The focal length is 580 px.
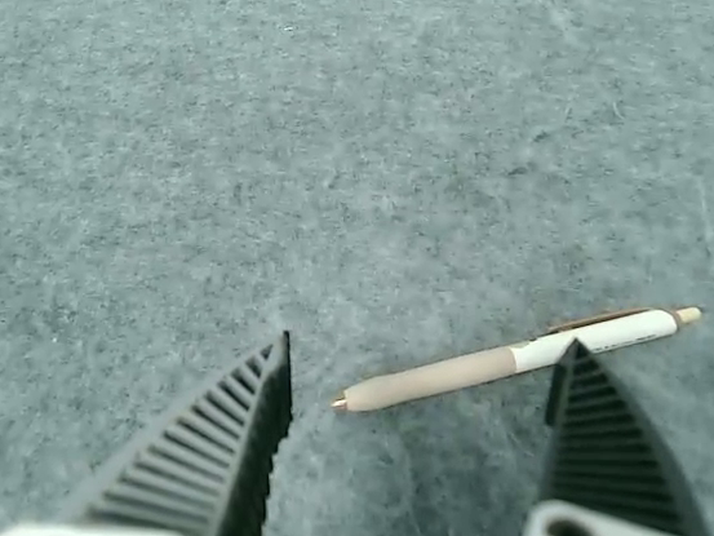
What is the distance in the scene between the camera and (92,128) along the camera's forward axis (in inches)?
12.76

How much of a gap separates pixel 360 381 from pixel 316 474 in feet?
0.13

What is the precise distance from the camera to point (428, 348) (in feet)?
0.81

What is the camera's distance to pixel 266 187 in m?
0.30

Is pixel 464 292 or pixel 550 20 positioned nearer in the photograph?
pixel 464 292

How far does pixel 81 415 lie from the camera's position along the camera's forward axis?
0.771 ft

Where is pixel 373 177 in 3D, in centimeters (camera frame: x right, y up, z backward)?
(0.9, 4.7, -30.2)

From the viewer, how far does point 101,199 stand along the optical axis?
29.5 cm

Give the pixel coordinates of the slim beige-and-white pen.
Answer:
(506,363)

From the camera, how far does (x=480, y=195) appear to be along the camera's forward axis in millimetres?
295

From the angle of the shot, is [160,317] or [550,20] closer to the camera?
[160,317]

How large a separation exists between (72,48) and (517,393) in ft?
1.09

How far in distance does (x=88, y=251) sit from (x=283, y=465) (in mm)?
142

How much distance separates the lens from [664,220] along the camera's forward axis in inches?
11.28

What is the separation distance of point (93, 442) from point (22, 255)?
104 mm

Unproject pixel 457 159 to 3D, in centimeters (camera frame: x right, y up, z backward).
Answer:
(5.3, 5.8, -30.9)

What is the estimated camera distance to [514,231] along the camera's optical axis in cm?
28.1
